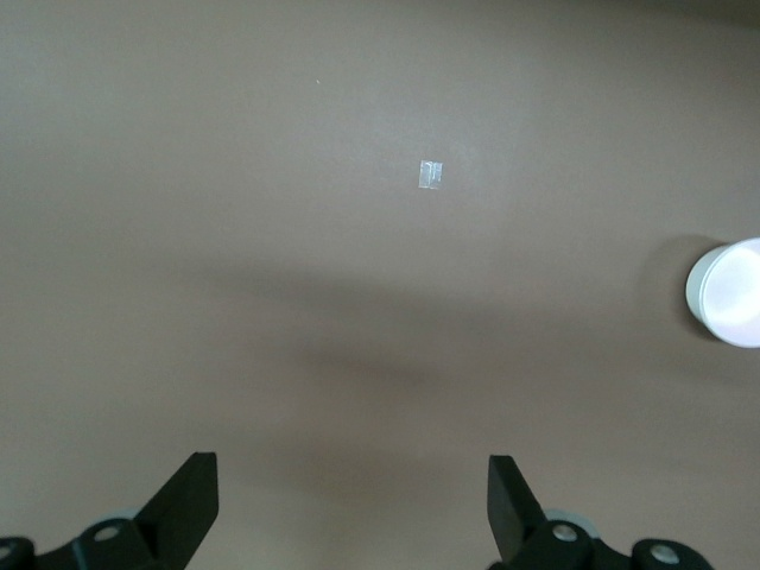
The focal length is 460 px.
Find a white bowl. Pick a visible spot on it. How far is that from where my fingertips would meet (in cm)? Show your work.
Where the fingertips would meet: pixel (354, 464), depth: about 16.4 cm
White bowl: pixel (724, 279), depth: about 52.6 cm
Ahead = object depth - fingertip depth = 52.6 - 16.4 = 36.2 cm
Right of the fingertips: about 40.4 cm
Down from the fingertips: about -7.4 cm
Total distance = sqrt(ahead^2 + right^2 + down^2) = sqrt(36.2^2 + 40.4^2 + (-7.4)^2) = 54.7 cm
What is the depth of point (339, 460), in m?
0.594
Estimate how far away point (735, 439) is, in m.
0.579
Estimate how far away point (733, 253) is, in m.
0.519
